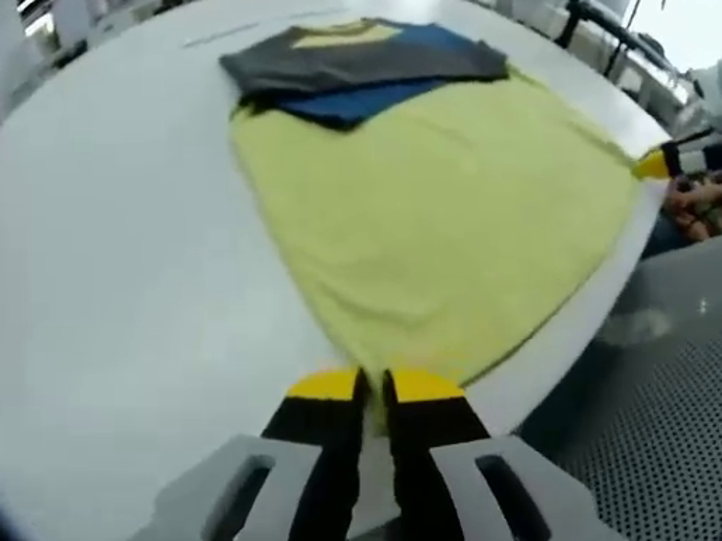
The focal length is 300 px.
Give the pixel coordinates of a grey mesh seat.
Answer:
(711, 376)

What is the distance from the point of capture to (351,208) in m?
0.163

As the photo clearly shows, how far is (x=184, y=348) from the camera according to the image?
0.123 metres

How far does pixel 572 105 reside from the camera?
0.258 m

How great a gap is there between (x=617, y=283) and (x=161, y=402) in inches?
10.93

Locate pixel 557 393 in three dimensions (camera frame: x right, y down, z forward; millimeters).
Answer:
(100, 66, 120)

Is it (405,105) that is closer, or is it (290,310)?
(290,310)

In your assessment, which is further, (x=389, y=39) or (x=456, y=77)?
(x=389, y=39)

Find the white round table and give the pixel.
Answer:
[94,264]

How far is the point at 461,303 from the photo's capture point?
0.140 m

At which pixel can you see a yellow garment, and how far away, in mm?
[445, 208], 166 mm

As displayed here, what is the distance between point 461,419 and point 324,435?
0.039 m

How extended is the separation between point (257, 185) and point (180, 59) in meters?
0.321

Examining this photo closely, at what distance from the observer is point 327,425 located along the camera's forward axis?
0.250 feet

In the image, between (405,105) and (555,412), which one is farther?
(405,105)

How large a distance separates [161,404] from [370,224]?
14.4cm

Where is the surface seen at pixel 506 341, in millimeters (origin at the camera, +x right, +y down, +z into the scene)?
(71, 36, 131)

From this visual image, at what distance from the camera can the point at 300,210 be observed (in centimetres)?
16.1

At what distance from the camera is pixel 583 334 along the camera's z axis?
0.133 metres

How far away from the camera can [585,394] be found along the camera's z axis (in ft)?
0.396
